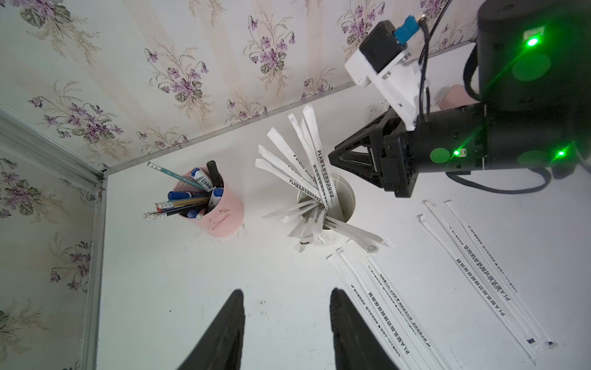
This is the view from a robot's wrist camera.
### How far apart sideways are the gripper tips and the pen cup at 220,221, and in what direction, in m?
0.126 metres to the left

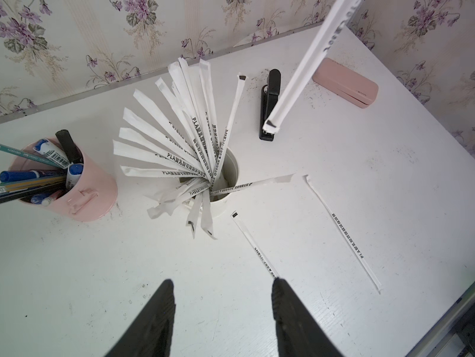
### How far apart sideways are the gripper tips and the pink pen cup at 86,202, and in what direction, in m?
0.213 metres to the left

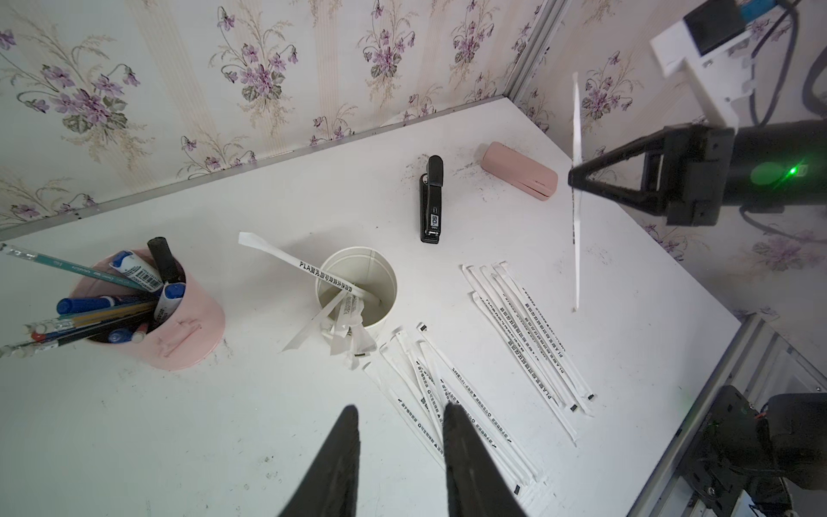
### How far apart sideways are the gripper tips and the pink cup at 182,341, and in what direction, in m?
0.234 metres to the left

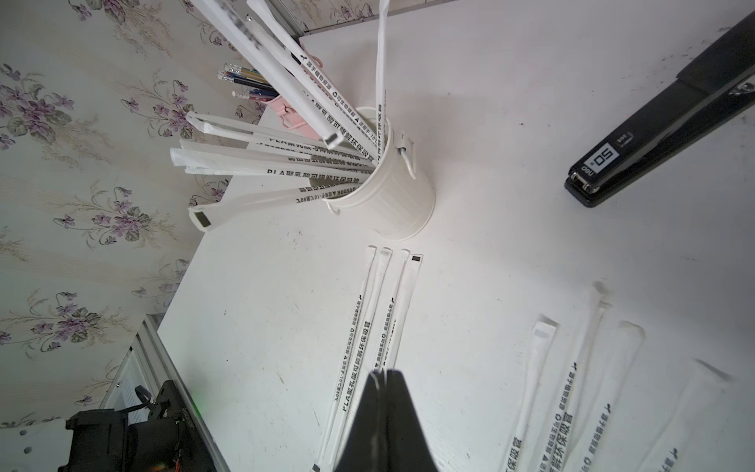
### How far apart sideways are the gripper tips and the black stapler at 659,125, and in what direction, in m?
0.200 metres to the right

